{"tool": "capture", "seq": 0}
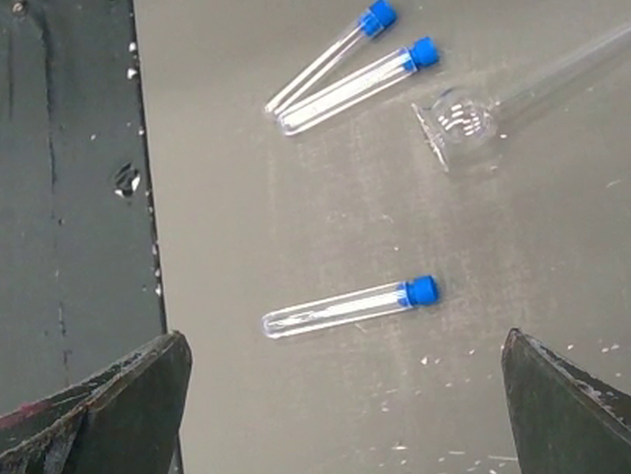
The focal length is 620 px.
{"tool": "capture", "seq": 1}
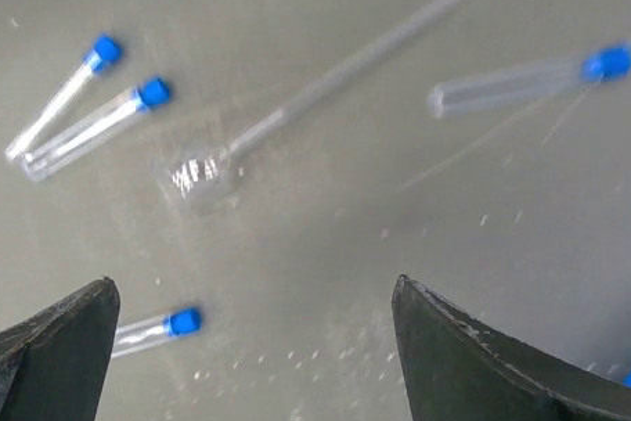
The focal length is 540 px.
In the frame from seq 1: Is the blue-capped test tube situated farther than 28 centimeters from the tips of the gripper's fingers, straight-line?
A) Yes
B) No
B)
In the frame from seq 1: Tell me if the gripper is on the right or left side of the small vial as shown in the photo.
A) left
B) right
B)
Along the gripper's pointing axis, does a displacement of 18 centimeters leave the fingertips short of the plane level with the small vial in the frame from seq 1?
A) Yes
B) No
B)
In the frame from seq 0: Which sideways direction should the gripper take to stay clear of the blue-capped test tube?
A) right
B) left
B)
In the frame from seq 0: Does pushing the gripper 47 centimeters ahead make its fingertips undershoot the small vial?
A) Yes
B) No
B)
